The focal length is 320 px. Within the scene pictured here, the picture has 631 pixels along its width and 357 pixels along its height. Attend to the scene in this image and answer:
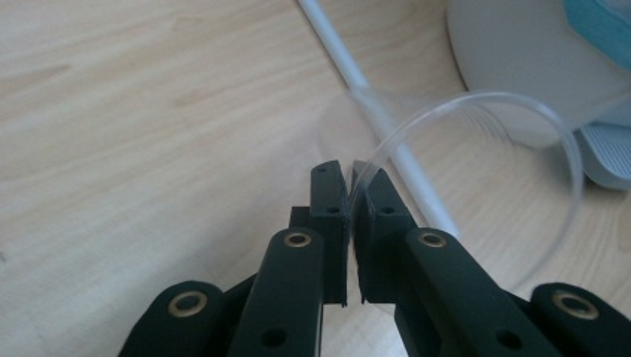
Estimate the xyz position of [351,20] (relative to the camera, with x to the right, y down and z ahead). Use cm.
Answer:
(2.9, -12.2, 24.7)

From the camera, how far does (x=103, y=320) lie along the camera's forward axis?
127 mm

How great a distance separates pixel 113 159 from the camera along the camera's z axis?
0.524ft

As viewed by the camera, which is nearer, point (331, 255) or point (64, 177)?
point (331, 255)

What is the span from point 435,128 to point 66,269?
209 mm

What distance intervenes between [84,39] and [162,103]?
6.8 cm

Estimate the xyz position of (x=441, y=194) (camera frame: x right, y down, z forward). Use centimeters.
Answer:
(7.3, 0.9, 18.5)

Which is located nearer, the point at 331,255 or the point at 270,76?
the point at 331,255

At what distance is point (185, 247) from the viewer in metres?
0.146

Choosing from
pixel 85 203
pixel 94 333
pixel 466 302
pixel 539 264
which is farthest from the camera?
pixel 539 264

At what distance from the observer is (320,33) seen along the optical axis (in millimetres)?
226

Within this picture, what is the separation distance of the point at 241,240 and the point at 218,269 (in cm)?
1.7

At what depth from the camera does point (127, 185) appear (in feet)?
0.509

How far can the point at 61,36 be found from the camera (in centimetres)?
19.0

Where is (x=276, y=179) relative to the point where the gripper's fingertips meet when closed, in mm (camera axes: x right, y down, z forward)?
(-31, -6, 58)

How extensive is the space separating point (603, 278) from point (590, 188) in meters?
0.062

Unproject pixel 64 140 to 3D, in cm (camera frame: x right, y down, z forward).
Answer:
(-12.5, -1.9, 16.0)

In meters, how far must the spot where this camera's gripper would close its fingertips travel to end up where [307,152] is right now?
0.074

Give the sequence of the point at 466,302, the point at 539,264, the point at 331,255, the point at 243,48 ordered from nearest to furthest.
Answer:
the point at 466,302 → the point at 331,255 → the point at 539,264 → the point at 243,48

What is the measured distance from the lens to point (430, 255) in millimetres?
68

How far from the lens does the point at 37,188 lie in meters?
0.147

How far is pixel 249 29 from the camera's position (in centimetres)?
22.2

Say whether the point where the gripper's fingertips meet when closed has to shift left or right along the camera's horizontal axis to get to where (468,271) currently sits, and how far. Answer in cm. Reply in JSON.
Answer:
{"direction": "right", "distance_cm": 1.9}

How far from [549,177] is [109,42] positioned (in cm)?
28.9

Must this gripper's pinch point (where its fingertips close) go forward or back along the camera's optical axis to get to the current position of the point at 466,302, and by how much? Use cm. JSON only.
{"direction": "back", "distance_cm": 5.8}
